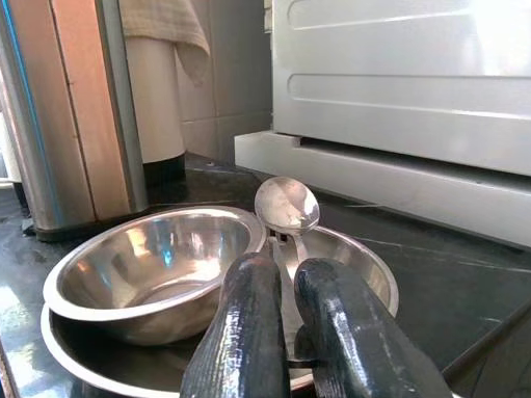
Input: How far should the jaws open to grab the steel bowl at pixel 143,281?
(A) 0.057 m (B) 0.108 m (C) 0.203 m
Output: (B) 0.108 m
Input: Using depth, how far is the white appliance at pixel 425,108 from the steel bowl at pixel 143,281?
(A) 0.309 m (B) 0.066 m (C) 0.143 m
Output: (A) 0.309 m
Input: Along the viewing direction, how far away is the white appliance at pixel 425,108?
(A) 0.039 m (B) 0.389 m (C) 0.181 m (D) 0.084 m
Output: (B) 0.389 m
